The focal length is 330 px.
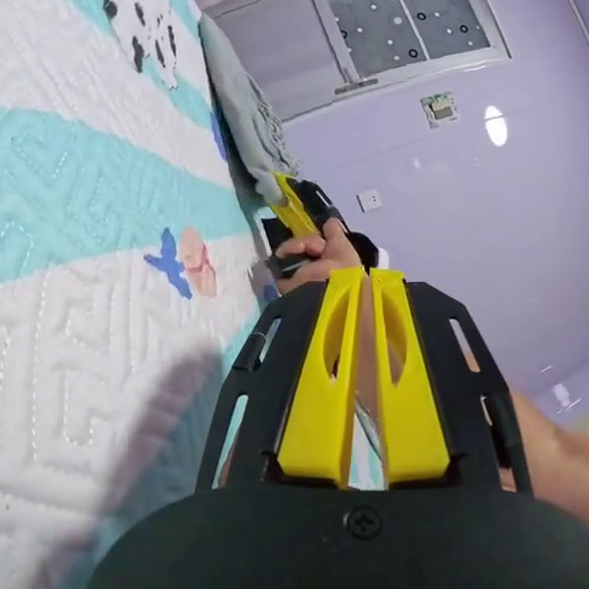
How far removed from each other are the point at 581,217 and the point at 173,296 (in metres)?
2.694

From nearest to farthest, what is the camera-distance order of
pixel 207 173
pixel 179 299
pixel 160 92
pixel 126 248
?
pixel 126 248 < pixel 179 299 < pixel 160 92 < pixel 207 173

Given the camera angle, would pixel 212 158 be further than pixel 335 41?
No

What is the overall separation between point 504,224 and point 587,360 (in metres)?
1.484

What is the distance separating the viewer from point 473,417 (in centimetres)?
6.5

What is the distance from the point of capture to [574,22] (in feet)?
4.374

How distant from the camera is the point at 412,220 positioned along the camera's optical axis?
6.220ft

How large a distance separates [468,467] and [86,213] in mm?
188

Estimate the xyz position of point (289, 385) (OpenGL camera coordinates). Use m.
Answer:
(-0.002, -0.023, -0.084)

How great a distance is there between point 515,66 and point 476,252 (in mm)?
1405

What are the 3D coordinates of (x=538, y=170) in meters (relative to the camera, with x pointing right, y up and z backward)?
(1.645, 0.858, -1.703)

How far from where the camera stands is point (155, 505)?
127 mm

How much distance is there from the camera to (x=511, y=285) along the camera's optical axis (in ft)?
6.267

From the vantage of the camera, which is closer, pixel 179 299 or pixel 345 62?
pixel 179 299

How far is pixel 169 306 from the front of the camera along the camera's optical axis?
20.8 cm

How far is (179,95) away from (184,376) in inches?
13.11

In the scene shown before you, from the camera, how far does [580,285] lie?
183.5 cm

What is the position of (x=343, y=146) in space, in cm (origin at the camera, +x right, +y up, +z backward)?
(27.2, 90.0, -185.1)

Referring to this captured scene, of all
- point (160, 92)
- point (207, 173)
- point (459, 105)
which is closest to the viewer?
point (160, 92)

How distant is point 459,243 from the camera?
6.212ft

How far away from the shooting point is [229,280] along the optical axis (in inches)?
13.55
